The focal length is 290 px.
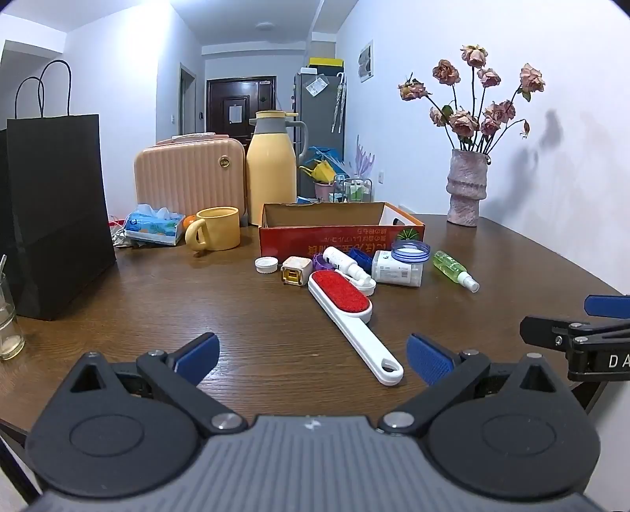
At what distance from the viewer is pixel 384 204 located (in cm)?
76.6

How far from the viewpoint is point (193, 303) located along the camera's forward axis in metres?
0.415

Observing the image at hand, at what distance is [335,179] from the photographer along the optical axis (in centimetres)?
269.1

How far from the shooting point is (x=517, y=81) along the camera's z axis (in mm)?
692

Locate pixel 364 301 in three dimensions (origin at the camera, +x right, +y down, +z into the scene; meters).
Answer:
(0.066, 0.049, 0.377)

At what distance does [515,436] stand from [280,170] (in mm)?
766

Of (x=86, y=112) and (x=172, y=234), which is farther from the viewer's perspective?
(x=86, y=112)

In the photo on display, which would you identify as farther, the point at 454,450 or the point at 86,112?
the point at 86,112

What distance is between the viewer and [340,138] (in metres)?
3.149

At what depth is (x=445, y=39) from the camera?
1.035m

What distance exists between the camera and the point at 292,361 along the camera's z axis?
31.2 cm

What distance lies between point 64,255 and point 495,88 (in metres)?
1.373

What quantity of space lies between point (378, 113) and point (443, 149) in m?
1.026

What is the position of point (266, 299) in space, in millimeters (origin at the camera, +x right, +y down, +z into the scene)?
(-70, 55, 434)

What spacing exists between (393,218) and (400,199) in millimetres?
1232

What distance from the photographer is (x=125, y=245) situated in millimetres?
629

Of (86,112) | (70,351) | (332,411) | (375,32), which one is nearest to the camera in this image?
(332,411)

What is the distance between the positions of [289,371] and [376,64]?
2457mm

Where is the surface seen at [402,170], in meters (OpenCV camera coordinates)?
(0.575, -0.600, 1.787)

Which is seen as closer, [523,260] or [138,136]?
[523,260]

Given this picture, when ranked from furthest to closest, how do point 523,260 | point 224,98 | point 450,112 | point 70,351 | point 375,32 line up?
point 224,98 > point 375,32 > point 450,112 > point 523,260 > point 70,351

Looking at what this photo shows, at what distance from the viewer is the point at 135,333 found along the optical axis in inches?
13.28

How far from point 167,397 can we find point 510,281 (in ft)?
1.983
